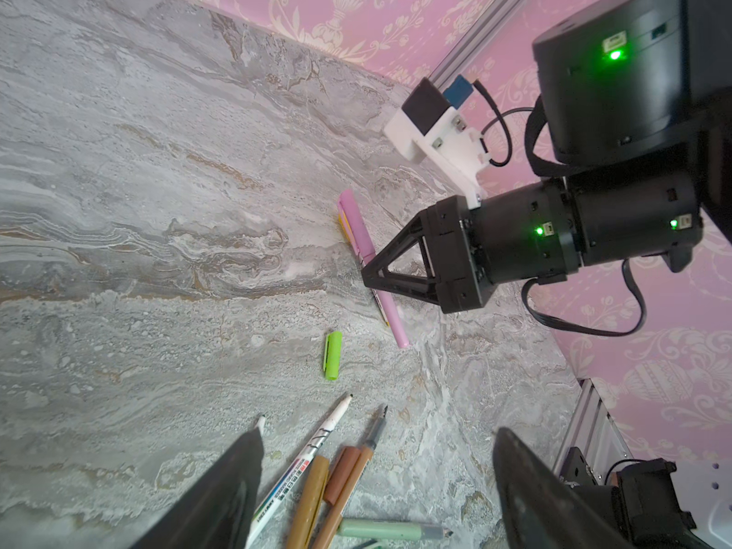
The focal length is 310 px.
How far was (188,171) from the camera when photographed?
0.29m

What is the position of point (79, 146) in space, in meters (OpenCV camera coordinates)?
(-0.217, -0.091, 0.242)

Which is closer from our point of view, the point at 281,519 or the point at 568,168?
the point at 568,168

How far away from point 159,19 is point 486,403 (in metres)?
0.57

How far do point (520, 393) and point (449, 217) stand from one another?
1.282 ft

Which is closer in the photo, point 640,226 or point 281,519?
point 640,226

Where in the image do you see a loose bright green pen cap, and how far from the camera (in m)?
[332, 356], 0.289 m

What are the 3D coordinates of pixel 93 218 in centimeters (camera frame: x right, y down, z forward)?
(-19.5, -3.8, 22.9)

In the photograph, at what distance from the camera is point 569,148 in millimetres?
151

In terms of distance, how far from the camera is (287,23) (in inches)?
19.17

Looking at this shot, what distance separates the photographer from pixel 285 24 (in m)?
0.48

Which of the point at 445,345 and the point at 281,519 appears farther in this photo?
the point at 445,345

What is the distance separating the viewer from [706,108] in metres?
0.12

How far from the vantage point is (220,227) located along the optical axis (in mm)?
284

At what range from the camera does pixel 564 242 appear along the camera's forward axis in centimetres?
16.9

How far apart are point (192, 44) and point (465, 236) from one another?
37.9 cm

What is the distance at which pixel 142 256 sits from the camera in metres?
0.24

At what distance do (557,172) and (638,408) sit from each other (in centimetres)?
68.2
